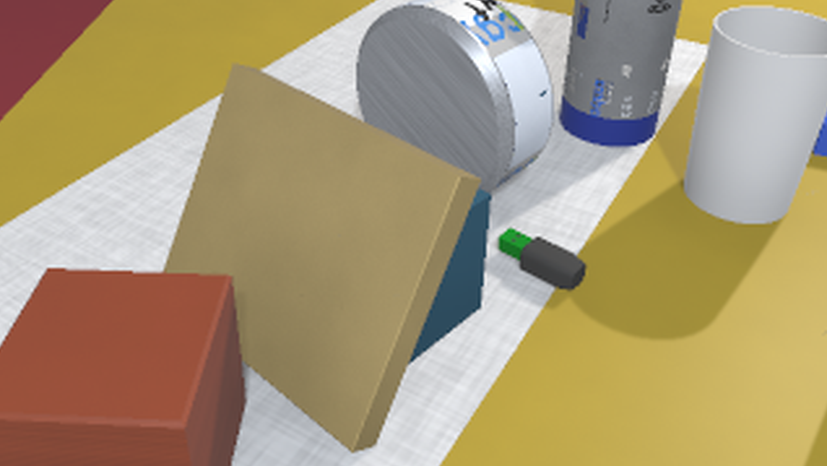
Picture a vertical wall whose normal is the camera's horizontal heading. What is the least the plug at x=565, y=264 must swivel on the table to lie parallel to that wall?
40 deg
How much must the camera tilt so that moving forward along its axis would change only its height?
53 deg
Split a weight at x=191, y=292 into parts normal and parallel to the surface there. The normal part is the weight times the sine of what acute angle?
90 deg
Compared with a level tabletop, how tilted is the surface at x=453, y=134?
90 deg
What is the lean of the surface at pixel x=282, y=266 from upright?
29 deg
